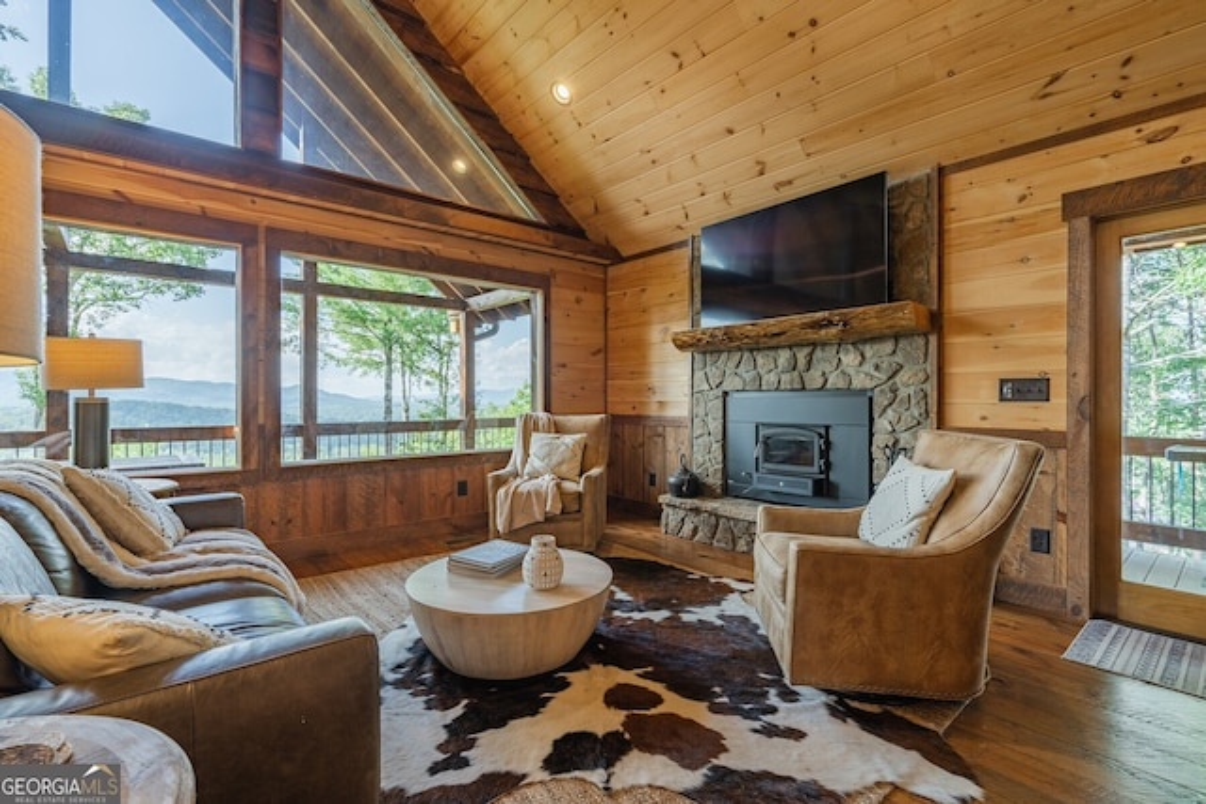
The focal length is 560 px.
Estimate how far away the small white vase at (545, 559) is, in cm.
212.9
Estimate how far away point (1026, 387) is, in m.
2.904
